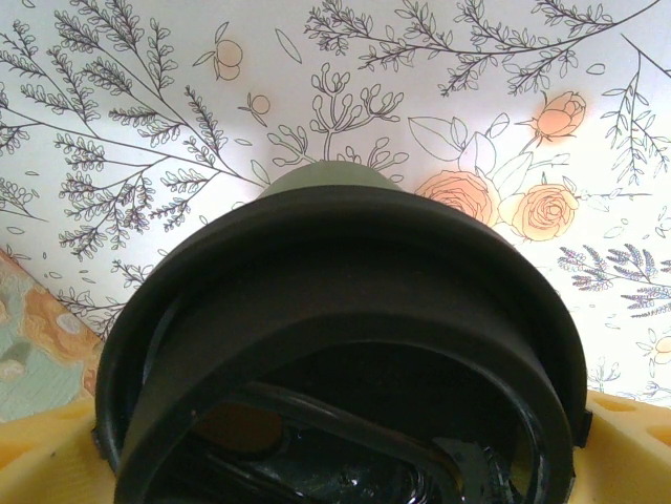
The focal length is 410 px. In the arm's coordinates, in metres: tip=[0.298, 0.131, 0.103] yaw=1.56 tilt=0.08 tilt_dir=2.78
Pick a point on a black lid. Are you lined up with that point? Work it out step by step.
Black lid: at (336, 315)
Where the gripper would land: (343, 407)
Error right in the picture ~ -0.001 m
Error up in the picture ~ 0.038 m
Picture right, in the arm's axes = (cos(yaw), sin(yaw)) = (cos(1.56), sin(1.56)) = (0.011, 1.000)
Picture up, in the arm's axes = (-sin(yaw), cos(yaw)) = (-1.000, 0.011)
Move = error right * picture right + error up * picture up = -0.001 * (0.011, 1.000) + 0.038 * (-1.000, 0.011) = (-0.038, -0.001) m
New position = tip + move = (0.298, 0.131) + (-0.038, -0.001) = (0.260, 0.130) m
Length of the move = sqrt((-0.038)**2 + (-0.001)**2) = 0.038 m
Lined up (within 0.02 m)? 0.038 >= 0.02, so no
